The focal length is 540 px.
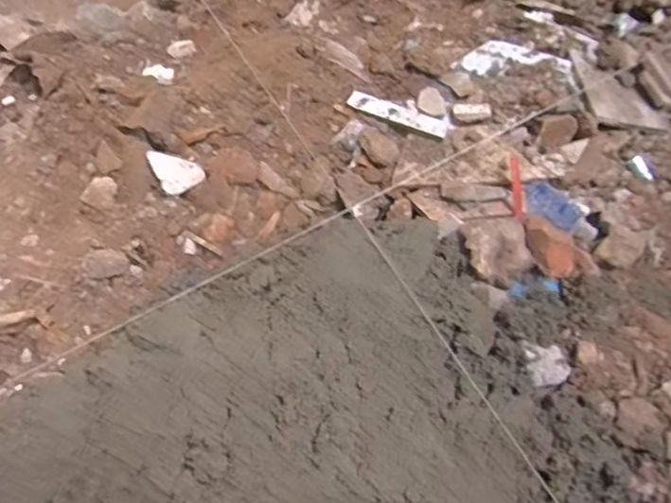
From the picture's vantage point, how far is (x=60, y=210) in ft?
2.023

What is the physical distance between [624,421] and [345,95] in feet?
1.591

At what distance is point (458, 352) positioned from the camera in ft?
1.683

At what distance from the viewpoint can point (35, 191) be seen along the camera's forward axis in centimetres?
62.7

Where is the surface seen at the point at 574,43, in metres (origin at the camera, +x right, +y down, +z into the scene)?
(0.330, -0.288, 0.739)

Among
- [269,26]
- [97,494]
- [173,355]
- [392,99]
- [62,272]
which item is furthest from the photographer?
[269,26]

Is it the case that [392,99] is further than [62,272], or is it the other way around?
[392,99]

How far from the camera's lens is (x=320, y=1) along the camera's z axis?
2.602ft

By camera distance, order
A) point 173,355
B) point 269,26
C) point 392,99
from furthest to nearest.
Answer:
1. point 269,26
2. point 392,99
3. point 173,355

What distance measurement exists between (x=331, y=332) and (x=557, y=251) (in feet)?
0.890

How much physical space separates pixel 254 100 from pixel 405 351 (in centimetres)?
38.8

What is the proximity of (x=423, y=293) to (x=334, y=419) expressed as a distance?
0.495 feet

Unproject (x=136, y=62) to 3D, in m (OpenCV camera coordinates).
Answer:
(-0.277, -0.263, 0.747)

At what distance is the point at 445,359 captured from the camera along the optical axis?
51.7 cm

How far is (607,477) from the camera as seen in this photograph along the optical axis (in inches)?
18.59

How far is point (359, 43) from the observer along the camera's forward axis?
0.737m

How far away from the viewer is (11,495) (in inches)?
18.44

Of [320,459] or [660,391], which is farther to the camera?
[660,391]

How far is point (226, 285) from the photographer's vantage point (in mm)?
555

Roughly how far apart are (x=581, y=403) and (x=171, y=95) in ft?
1.954

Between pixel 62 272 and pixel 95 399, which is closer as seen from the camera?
pixel 95 399

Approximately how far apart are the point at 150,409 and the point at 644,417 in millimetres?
470

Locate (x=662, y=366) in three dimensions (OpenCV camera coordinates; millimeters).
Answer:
(329, 116, 540)
